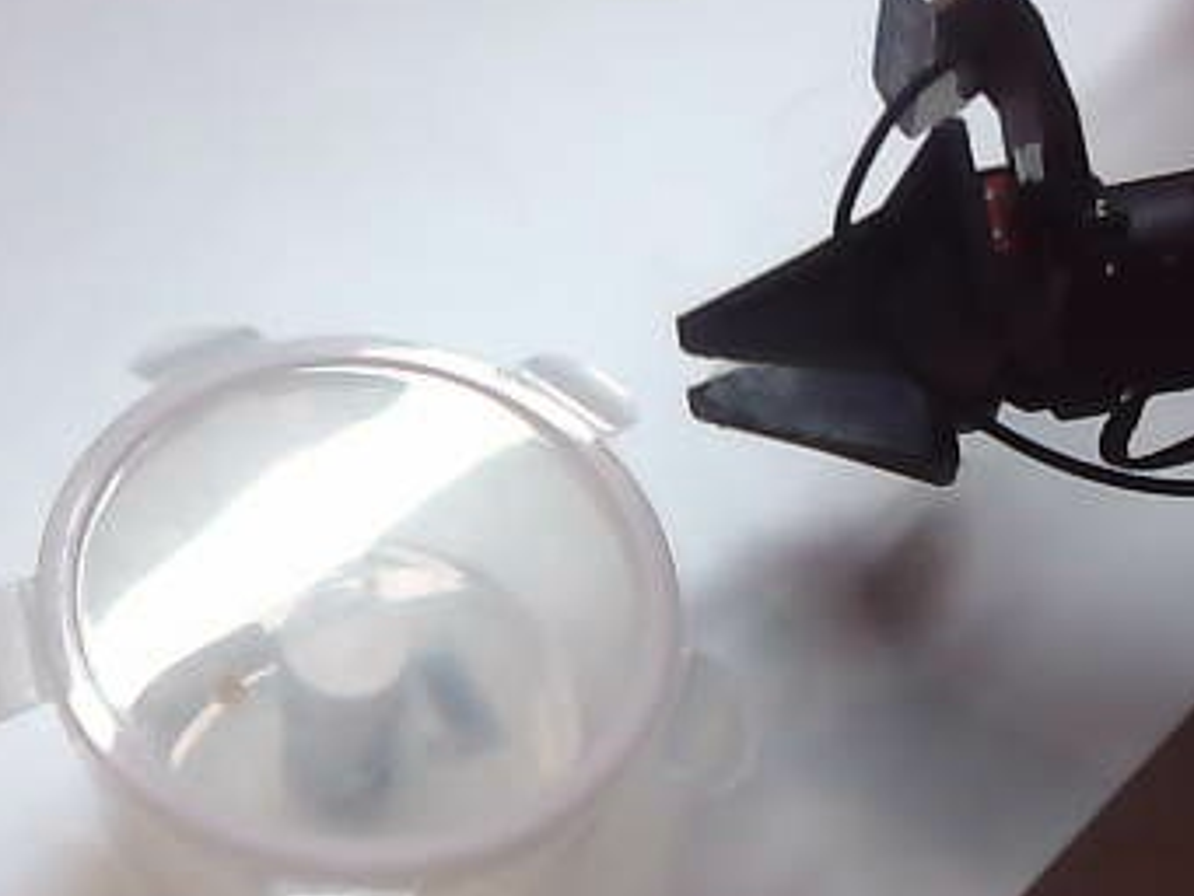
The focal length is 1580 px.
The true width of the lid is 0.15 meters.
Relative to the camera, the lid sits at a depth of 0.40 meters.
